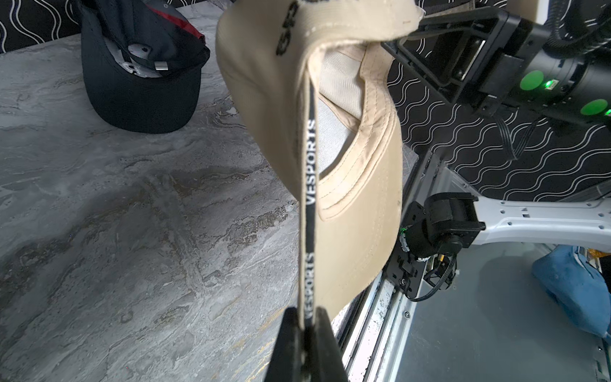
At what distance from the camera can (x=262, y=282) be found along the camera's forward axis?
0.38 metres

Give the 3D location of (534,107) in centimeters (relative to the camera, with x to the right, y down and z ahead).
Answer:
(20.0, -6.9, 20.8)

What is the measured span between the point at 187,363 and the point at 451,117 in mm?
697

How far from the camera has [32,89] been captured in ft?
1.28

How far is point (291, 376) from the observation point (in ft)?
0.21

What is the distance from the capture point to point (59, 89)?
406mm

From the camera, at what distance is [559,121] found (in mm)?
215

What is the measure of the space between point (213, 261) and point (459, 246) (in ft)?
1.26

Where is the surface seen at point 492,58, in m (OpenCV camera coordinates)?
(0.149, -0.099, 0.189)

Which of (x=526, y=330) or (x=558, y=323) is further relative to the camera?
(x=558, y=323)

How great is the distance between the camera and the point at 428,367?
407 millimetres

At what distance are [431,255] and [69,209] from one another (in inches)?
22.92

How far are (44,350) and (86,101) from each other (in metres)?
0.35

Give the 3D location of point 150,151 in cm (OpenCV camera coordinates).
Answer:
(-26.0, -6.2, 41.0)

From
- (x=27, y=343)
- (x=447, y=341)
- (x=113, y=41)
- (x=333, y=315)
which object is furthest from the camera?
(x=447, y=341)

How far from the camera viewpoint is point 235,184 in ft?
1.43

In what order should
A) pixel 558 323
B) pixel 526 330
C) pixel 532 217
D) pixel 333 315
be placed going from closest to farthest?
1. pixel 333 315
2. pixel 532 217
3. pixel 526 330
4. pixel 558 323

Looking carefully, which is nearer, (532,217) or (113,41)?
(532,217)

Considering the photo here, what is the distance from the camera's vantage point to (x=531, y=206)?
378mm

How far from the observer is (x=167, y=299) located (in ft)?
1.09

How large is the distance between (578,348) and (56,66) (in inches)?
45.55

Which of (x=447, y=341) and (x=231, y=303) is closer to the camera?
(x=231, y=303)

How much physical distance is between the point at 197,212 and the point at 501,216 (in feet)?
1.56
